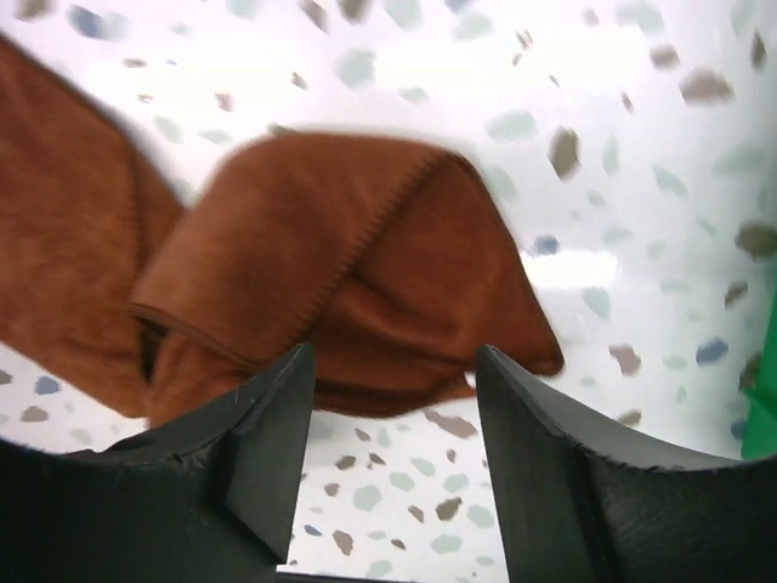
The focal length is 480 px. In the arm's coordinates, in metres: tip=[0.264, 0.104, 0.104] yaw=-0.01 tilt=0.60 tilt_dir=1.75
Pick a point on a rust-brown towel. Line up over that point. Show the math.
Rust-brown towel: pixel (366, 248)
Where the gripper would land: (420, 282)
Offset right in the picture ≈ -0.026 m
Offset up in the picture ≈ 0.017 m
Picture right, in the arm's axes = (cos(yaw), sin(yaw)) = (cos(-0.01), sin(-0.01)) = (1.000, -0.010)
Picture up, in the arm's axes = (-sin(yaw), cos(yaw)) = (0.010, 1.000)
Move = offset right * picture right + offset up * picture up = -0.026 * (1.000, -0.010) + 0.017 * (0.010, 1.000) = (-0.026, 0.017) m
Goal = tip + move = (0.264, 0.104) + (-0.026, 0.017) = (0.238, 0.121) m
Length of the move = sqrt((-0.026)^2 + 0.017^2) = 0.031 m
Lined up already (within 0.02 m)? 0.031 >= 0.02, so no
